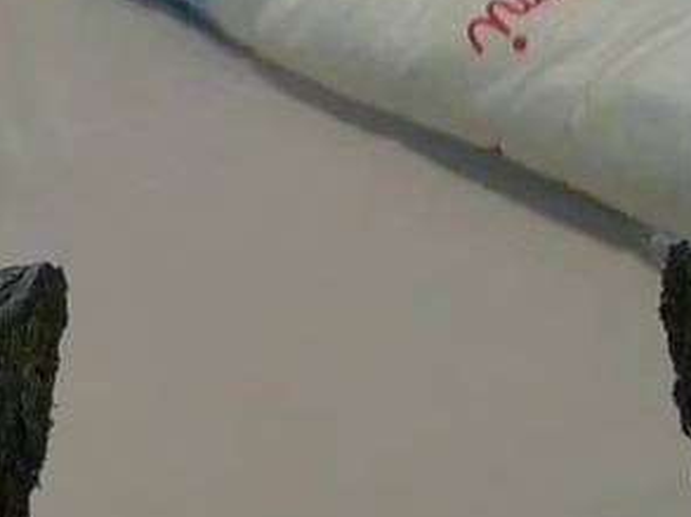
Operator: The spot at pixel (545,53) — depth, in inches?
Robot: 18.4in.
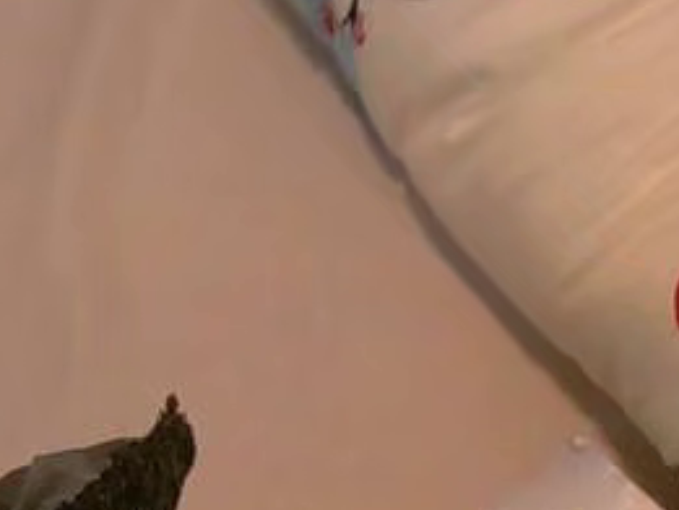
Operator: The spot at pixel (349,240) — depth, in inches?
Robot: 16.8in.
